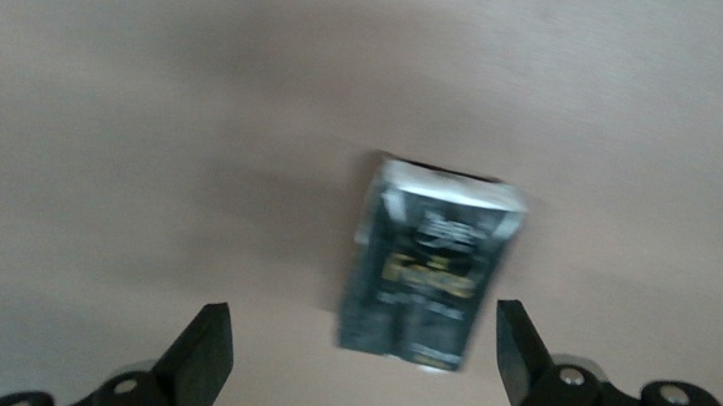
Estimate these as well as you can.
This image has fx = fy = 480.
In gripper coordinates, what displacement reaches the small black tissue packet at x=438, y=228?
Right: 1.0 inches, up: 1.1 inches, forward: 0.2 inches.

